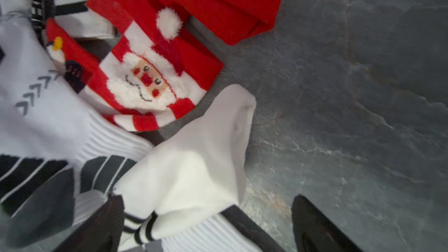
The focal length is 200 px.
how much left or right till im lined up with the striped Santa sock near (148, 81)
Give it in inches.
Answer: Left: 1.8 inches.
How far would the fingers have to move in a straight line to touch the white two-stripe sock near (196, 157)? Give it in inches.
Answer: 1.2 inches.
What forward advance puts the fingertips level with the striped Santa sock near (148, 81)? Give it in inches.
Answer: 3.0 inches.
In this camera frame, is the striped Santa sock near (148, 81) above or below where the gripper is pointing, i.e. should it move up or down?
Answer: Up.
